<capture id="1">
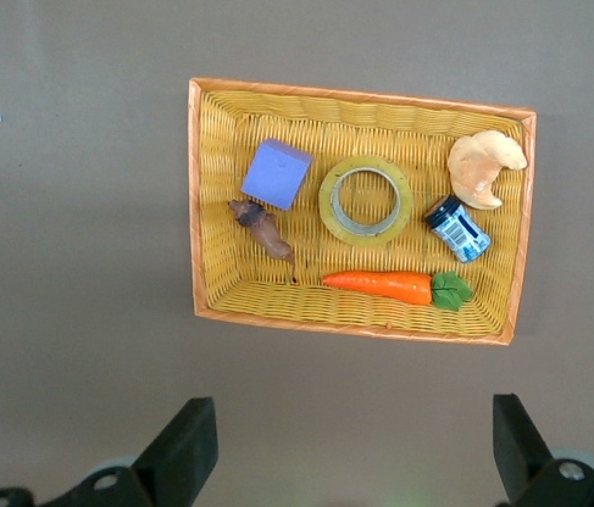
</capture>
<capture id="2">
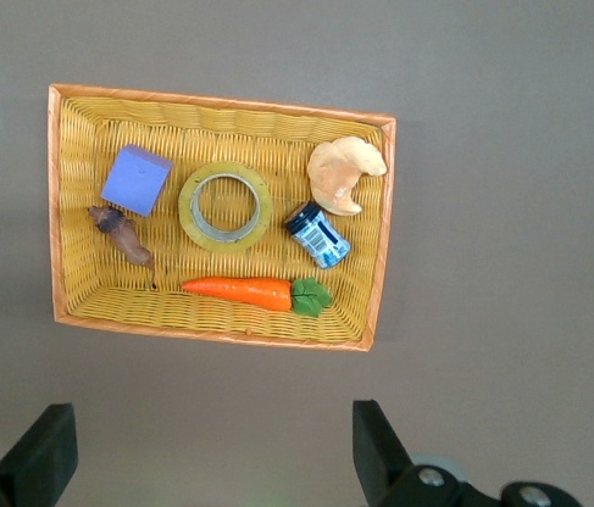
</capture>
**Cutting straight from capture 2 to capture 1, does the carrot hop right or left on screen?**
right

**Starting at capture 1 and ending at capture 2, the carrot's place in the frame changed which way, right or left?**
left

